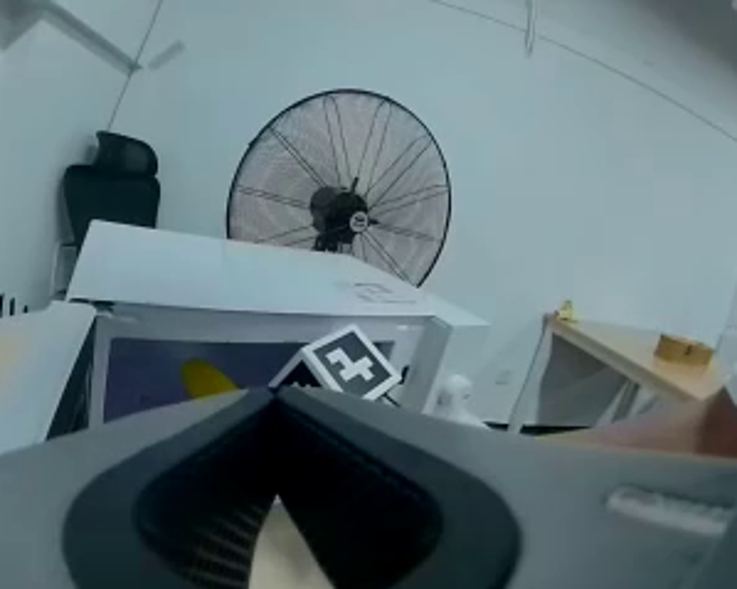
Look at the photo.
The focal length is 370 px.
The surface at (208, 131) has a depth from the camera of 140 cm.
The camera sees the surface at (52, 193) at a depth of 92 cm.
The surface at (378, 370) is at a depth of 31 cm.
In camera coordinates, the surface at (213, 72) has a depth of 133 cm.
